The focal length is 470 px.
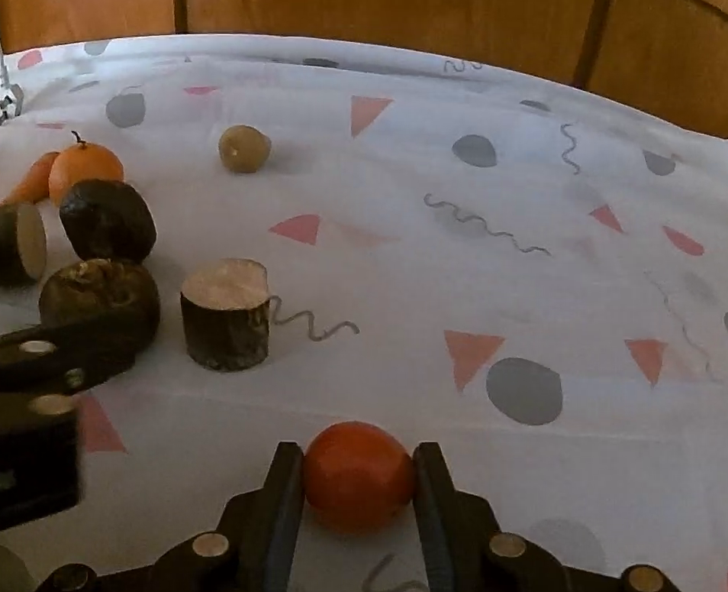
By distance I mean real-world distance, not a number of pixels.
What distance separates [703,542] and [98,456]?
0.206 meters

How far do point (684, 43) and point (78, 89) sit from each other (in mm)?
572

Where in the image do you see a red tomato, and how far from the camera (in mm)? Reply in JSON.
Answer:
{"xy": [360, 475], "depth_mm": 106}

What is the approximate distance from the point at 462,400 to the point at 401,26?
356 mm

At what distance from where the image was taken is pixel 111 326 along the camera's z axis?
0.117m

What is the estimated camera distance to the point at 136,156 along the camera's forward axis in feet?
0.822

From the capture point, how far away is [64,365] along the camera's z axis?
0.294 ft

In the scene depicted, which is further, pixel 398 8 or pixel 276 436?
pixel 398 8

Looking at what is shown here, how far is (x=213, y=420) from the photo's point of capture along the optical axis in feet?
0.451

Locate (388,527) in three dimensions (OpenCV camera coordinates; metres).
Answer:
(0.007, 0.064, 0.119)

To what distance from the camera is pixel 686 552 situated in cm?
11.4

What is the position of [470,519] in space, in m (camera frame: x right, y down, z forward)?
(0.022, 0.045, 0.085)

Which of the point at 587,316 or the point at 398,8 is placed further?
the point at 398,8

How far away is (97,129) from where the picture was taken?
0.872ft

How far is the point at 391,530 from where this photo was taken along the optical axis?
0.118 m

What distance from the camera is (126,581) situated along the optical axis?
6.6cm

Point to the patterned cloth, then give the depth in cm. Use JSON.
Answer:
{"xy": [597, 286], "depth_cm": 20.9}

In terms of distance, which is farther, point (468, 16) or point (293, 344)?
point (468, 16)
